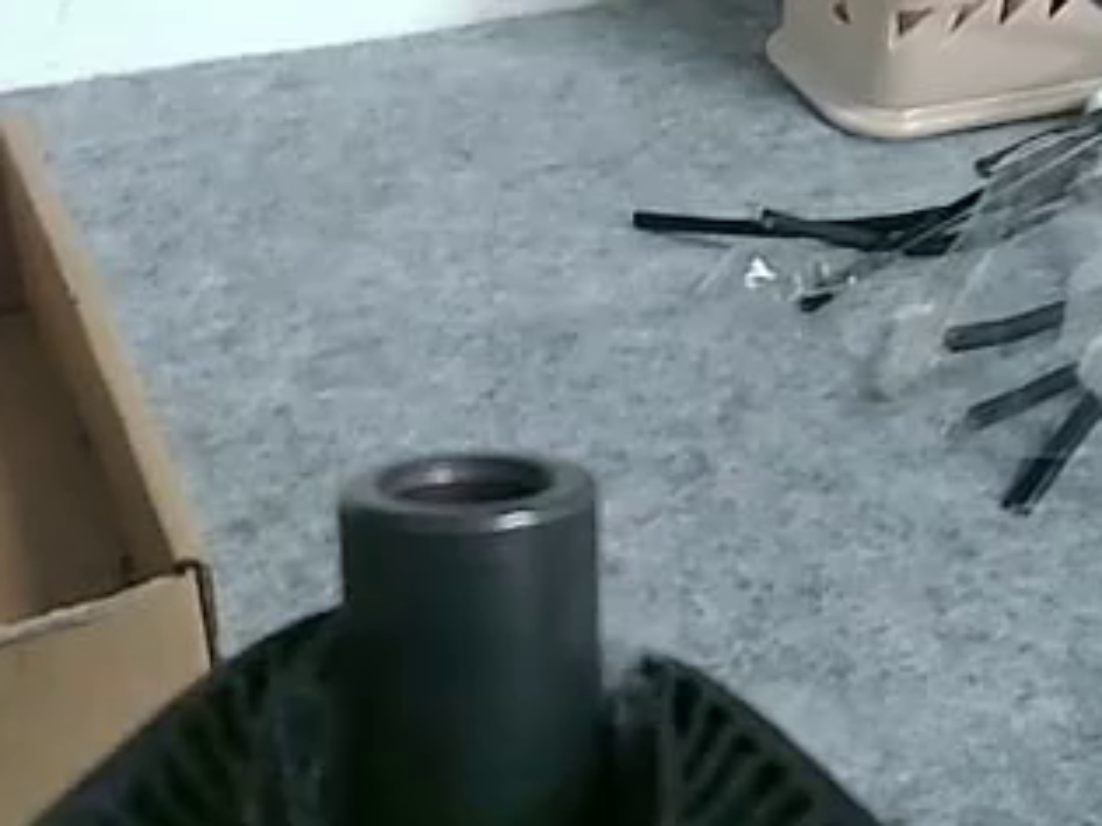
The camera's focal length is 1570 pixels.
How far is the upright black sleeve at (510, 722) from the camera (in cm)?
12.1
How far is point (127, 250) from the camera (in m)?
0.406
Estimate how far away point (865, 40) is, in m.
0.475
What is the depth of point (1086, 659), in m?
0.304
